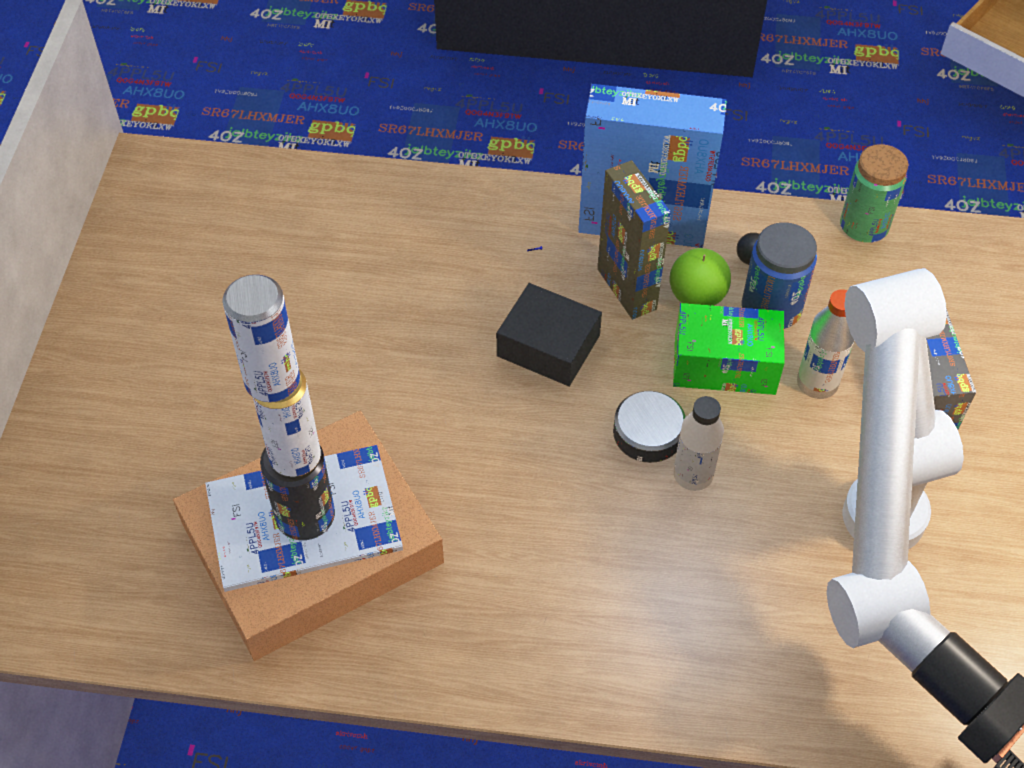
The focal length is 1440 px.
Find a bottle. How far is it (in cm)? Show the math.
Location: (826, 350)
Edge pixels: (808, 337), (850, 350)
Span in the image = √((850 − 808)² + (350 − 337)²) = 44 px
Actual span ≈ 5.0 cm
Depth = focal length × actual span / span in the image = 1440 × 5.0 / 44 = 163.6 cm
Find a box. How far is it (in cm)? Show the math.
Location: (729, 349)
Edge pixels: (675, 345), (783, 353)
Span in the image = √((783 − 675)² + (353 − 345)²) = 108 px
Actual span ≈ 12.8 cm
Depth = focal length × actual span / span in the image = 1440 × 12.8 / 108 = 170.7 cm
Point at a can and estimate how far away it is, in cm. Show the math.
Location: (648, 426)
Edge pixels: (639, 460), (656, 391)
Span in the image = √((656 − 639)² + (460 − 391)²) = 71 px
Actual span ≈ 8.9 cm
Depth = focal length × actual span / span in the image = 1440 × 8.9 / 71 = 180.5 cm
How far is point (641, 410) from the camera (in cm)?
170.4
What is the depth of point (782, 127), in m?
3.080
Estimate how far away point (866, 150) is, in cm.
181.9
